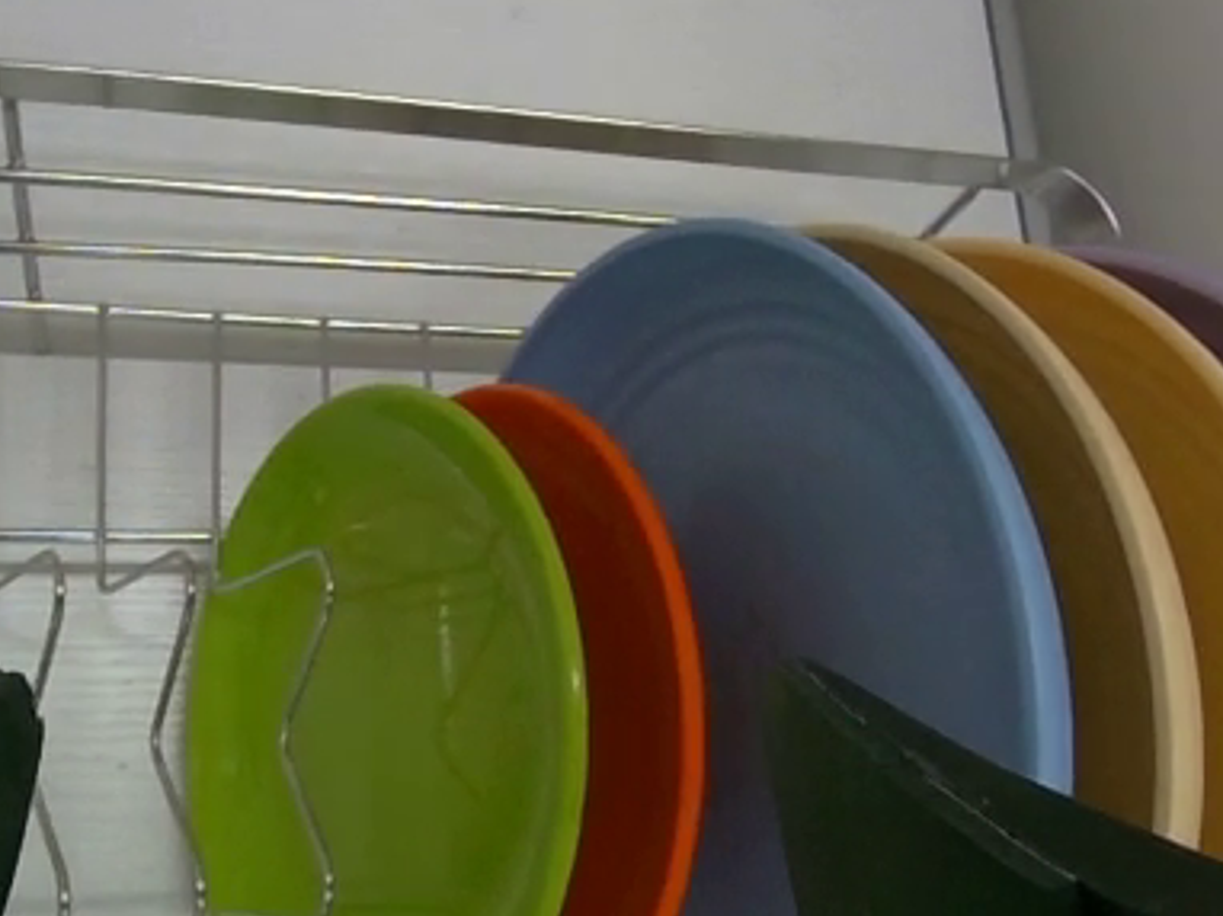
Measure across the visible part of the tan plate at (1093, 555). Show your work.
Real span ≈ 10.5 cm
Edge pixels: (922, 241), (1199, 822)
Span in pixels = √((1199 - 922)² + (822 - 241)²) = 644 px
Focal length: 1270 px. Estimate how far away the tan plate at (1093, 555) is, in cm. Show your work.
Distance from the camera = focal length · real span / span in pixels = 1270 · 10.5 / 644 = 20.7 cm
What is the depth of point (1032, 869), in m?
0.084
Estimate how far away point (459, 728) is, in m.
0.257
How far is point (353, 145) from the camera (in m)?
0.391
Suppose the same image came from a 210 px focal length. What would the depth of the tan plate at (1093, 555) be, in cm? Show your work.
Distance from the camera = focal length · real span / span in pixels = 210 · 10.5 / 644 = 3.4 cm
